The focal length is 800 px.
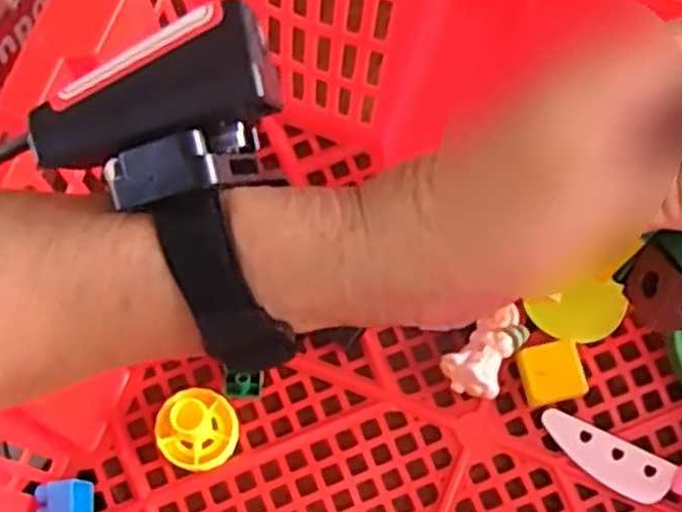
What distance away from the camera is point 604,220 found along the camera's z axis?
21.6cm

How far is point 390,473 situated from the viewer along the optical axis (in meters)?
0.429

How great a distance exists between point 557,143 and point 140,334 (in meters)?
0.133

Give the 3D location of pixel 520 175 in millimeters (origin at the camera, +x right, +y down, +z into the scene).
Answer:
(47, -19, 222)

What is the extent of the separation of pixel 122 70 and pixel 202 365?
24.3 cm

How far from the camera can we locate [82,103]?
23.4 cm

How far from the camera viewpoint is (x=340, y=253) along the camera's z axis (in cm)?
23.2

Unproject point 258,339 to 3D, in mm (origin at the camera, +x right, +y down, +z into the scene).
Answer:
(-26, 27, 246)

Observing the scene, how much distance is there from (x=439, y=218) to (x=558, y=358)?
23.7 centimetres

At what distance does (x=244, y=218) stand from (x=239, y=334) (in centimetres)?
3.6

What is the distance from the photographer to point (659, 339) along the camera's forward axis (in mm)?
456

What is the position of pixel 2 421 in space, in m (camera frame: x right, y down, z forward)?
(-0.171, 0.083, 0.386)

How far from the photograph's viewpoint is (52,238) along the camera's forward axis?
235 mm

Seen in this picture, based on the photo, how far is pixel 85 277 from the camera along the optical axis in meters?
0.233

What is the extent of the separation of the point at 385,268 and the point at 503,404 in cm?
23.8

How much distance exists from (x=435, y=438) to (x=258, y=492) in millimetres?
102

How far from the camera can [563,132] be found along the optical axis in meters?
0.220

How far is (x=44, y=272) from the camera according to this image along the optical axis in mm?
232
